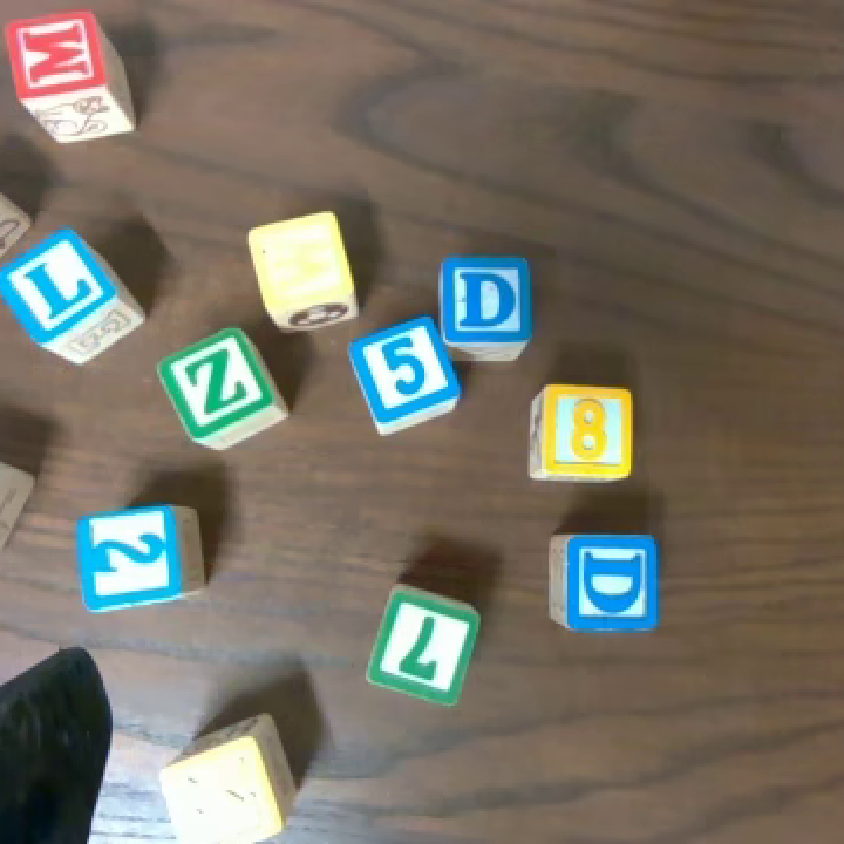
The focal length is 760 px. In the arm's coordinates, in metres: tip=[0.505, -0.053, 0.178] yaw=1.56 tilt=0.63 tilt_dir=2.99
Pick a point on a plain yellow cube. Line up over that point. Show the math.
Plain yellow cube: at (228, 781)
Where the gripper would land: (427, 618)
Gap right in the image ~ -0.059 m
Gap up in the image ~ -0.049 m
Image right, in the arm's axes = (cos(yaw), sin(yaw)) = (cos(1.56), sin(1.56)) = (0.011, 1.000)
Image up, in the arm's axes = (-sin(yaw), cos(yaw)) = (-1.000, 0.011)
Move = gap right * image right + gap up * image up = -0.059 * (0.011, 1.000) + (-0.049) * (-1.000, 0.011) = (0.048, -0.060) m
New position = tip + move = (0.505, -0.053) + (0.048, -0.060) = (0.553, -0.113) m
Distance to move = sqrt(0.048**2 + (-0.060)**2) = 0.077 m
Lined up already (within 0.02 m)? 0.077 >= 0.02, so no
